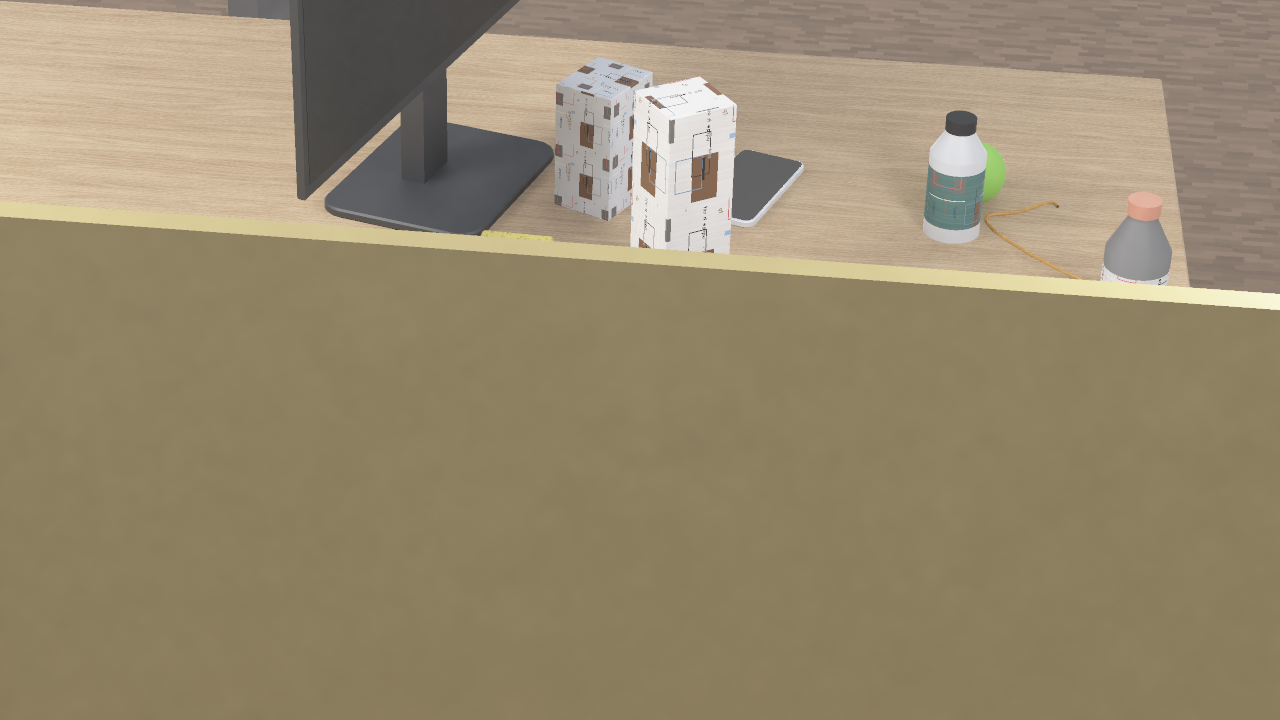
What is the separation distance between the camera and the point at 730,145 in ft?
8.197

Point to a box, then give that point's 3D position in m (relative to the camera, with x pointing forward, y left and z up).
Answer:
(596, 137), at (2.701, 0.042, 0.215)

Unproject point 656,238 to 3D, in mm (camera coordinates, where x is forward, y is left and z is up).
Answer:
(2530, -15, 110)

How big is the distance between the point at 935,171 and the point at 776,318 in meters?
0.988

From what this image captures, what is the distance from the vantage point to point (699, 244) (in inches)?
99.81

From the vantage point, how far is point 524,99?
2969 mm

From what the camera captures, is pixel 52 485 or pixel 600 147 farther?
pixel 600 147

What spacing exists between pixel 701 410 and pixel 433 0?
1.001 metres

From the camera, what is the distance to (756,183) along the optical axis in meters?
2.799

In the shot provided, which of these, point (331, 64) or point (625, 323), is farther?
point (331, 64)

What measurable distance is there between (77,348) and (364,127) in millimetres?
818

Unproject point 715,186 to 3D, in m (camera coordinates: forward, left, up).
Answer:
(2.512, -0.068, 0.156)

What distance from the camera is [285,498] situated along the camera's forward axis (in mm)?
1845

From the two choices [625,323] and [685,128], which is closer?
[625,323]

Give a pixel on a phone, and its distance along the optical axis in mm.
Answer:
(759,184), 2798 mm

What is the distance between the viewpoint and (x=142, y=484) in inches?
72.88

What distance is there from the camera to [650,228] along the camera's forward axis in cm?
253.6

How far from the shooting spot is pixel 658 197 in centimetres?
250.7

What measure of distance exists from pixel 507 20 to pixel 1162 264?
2.378m
